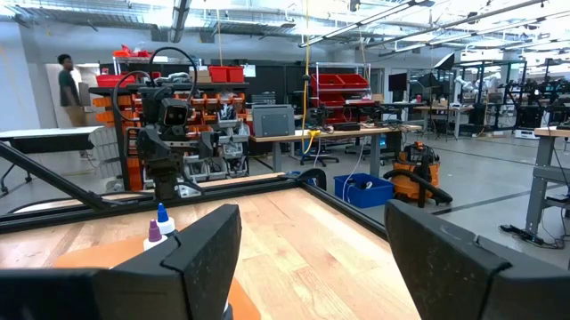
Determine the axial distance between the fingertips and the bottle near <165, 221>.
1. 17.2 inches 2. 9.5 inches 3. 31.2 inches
2

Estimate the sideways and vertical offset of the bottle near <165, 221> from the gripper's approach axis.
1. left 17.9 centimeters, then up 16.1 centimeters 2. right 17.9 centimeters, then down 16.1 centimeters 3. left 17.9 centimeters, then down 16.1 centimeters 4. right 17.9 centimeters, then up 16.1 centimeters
3

